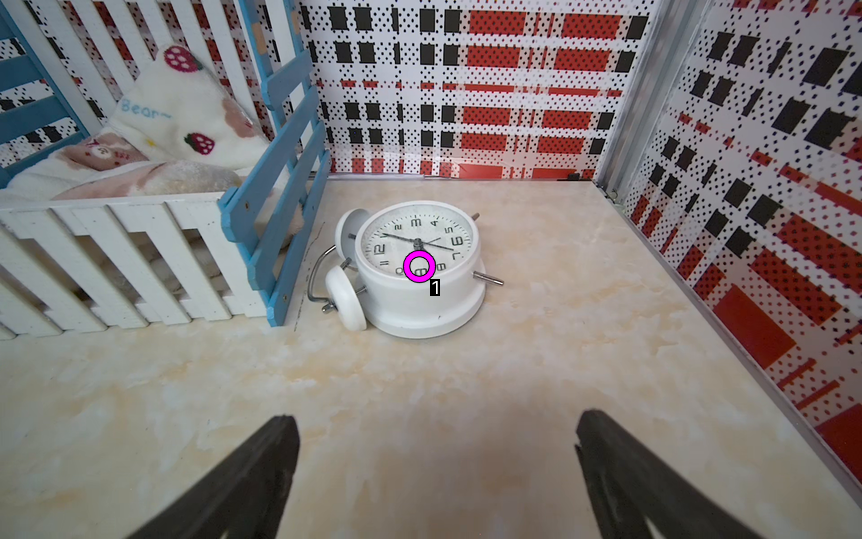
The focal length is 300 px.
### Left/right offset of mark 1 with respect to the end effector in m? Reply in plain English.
Taken left-right from the claw, mark 1 is located 0.012 metres to the left.

